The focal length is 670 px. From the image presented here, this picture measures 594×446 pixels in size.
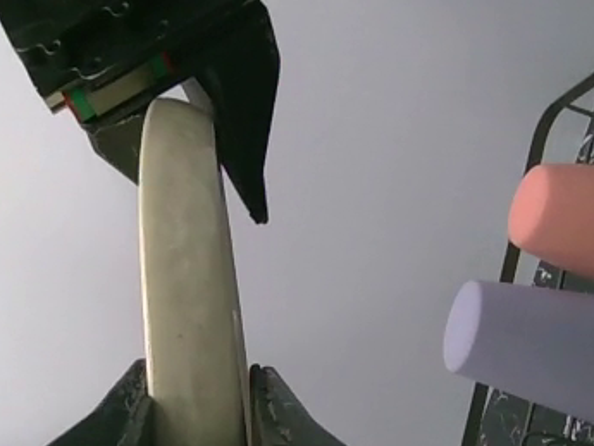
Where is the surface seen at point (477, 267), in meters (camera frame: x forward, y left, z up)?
(0.760, -0.196, -0.051)

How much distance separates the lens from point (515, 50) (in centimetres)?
72.5

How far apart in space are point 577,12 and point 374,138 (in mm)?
229

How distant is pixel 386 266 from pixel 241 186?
54.6cm

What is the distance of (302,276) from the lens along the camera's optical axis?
763 mm

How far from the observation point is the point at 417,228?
0.754m

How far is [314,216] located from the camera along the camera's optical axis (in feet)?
2.469

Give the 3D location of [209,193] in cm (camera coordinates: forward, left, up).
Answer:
(13.2, 1.7, 0.6)

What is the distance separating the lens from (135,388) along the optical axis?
116mm

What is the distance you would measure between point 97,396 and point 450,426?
1.392ft

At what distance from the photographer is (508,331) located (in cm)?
40.3

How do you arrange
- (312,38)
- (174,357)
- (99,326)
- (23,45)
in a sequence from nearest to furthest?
(174,357), (23,45), (312,38), (99,326)

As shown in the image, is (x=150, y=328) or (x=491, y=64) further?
(x=491, y=64)

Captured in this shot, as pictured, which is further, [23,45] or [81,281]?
[81,281]

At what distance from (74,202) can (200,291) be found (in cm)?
67.5

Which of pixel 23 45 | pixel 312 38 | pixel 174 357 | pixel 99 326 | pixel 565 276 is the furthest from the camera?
pixel 99 326

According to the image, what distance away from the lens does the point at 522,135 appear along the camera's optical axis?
0.738 meters

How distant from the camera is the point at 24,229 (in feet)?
2.483

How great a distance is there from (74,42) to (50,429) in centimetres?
73.2

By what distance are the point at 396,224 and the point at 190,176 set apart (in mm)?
633

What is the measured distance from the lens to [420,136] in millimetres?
739

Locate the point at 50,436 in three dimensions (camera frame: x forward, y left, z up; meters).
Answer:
(0.799, 0.310, -0.269)
